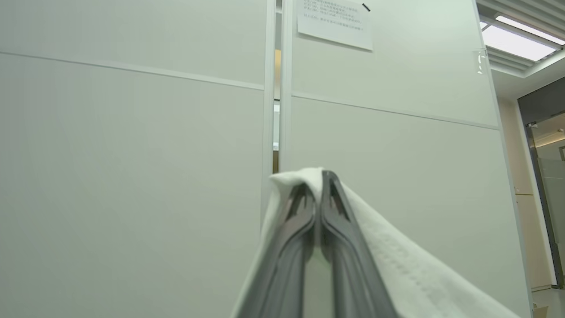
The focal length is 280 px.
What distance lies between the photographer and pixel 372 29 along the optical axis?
1057 millimetres

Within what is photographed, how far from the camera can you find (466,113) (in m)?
1.085

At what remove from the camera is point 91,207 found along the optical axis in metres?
0.674

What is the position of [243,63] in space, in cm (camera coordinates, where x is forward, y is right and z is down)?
(86.6, -11.7, -29.5)

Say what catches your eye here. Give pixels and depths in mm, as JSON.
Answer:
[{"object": "paper notice", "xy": [334, 20], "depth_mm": 1014}]

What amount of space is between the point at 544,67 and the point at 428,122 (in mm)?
3449

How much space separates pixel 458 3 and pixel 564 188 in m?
3.792

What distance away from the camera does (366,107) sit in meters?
0.958

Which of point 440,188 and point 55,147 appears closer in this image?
point 55,147

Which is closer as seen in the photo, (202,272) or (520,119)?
(202,272)

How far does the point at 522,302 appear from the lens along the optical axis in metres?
0.898

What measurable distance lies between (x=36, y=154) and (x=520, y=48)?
4.194 metres

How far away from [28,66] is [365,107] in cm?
96.0

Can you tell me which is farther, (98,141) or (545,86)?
(545,86)

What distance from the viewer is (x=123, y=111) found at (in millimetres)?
744

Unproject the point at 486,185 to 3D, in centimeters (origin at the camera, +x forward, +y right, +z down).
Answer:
(100.8, 81.5, 10.4)

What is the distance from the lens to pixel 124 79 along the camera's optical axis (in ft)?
2.506

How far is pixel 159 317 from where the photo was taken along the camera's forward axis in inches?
25.59
